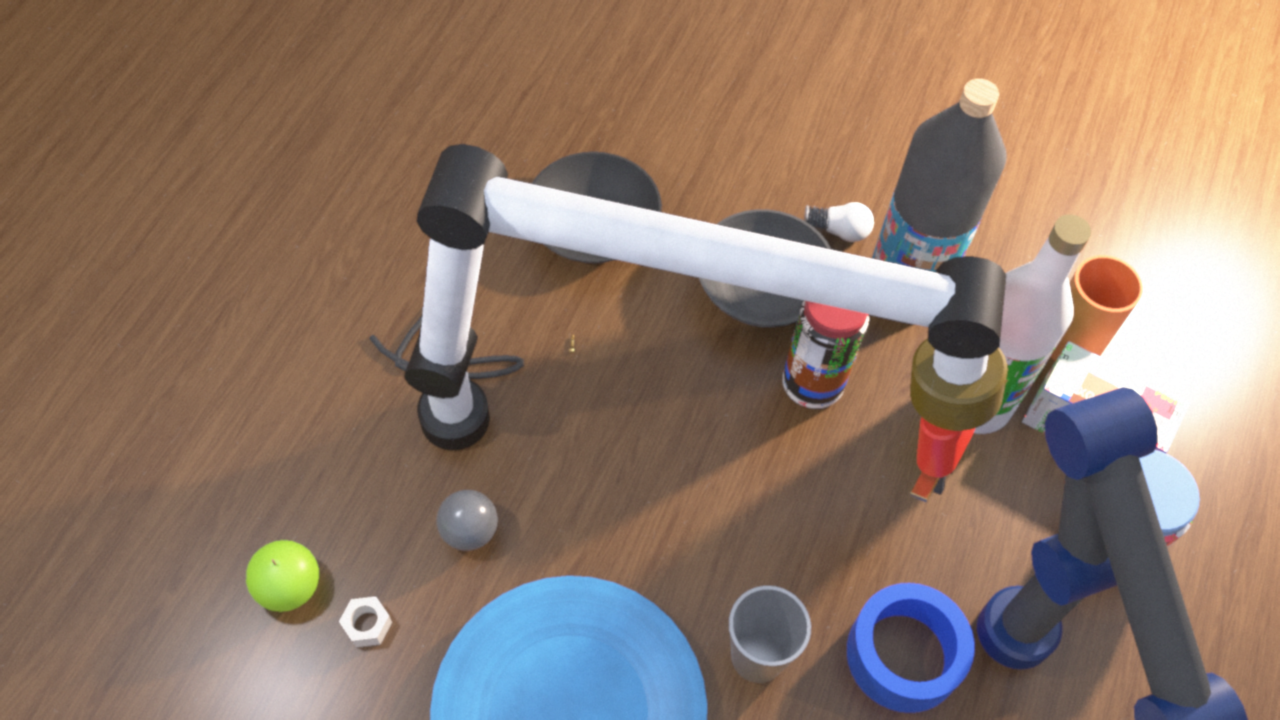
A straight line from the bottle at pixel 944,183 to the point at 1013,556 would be 14.4 inches long.
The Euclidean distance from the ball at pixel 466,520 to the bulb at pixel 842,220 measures 20.6 inches.
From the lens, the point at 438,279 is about 38.7 inches away.
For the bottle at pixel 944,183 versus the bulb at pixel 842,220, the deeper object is the bulb.
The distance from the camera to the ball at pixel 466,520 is 44.8 inches.
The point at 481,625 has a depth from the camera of 44.4 inches.
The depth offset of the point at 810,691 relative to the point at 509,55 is -14.6 inches.
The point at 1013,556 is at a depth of 47.0 inches.
